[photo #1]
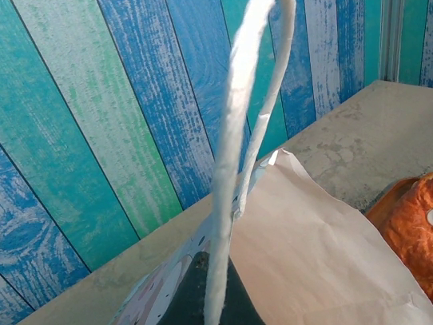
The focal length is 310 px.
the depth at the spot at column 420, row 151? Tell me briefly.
Looks like 54.6 centimeters.
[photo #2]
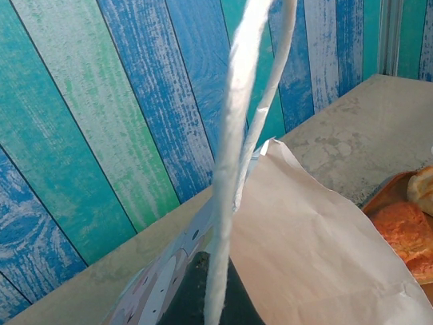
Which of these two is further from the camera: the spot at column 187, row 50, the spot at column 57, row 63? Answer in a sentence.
The farther one is the spot at column 187, row 50.
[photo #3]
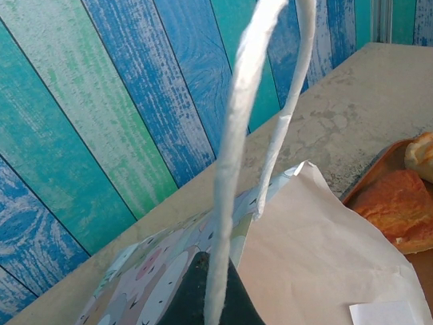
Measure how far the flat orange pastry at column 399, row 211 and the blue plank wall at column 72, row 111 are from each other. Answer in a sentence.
They're about 43.4 centimeters apart.
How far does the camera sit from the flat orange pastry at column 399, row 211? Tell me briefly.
Around 35.7 centimeters.
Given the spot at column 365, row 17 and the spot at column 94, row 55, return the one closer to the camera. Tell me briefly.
Going with the spot at column 94, row 55.
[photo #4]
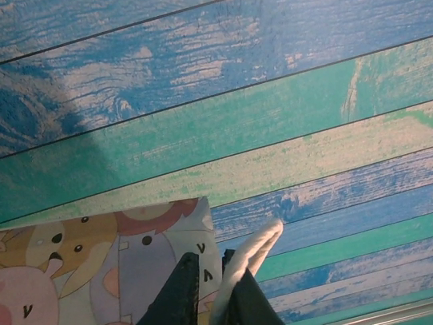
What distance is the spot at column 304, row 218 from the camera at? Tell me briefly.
Close to 54.3 centimeters.
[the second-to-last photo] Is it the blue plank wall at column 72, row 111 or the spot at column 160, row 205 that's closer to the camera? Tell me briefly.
The blue plank wall at column 72, row 111, I think.
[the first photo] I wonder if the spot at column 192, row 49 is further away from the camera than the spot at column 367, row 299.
Yes.
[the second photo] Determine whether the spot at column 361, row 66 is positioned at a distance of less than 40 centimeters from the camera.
No.
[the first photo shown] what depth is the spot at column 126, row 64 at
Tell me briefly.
Estimated at 44.5 centimeters.
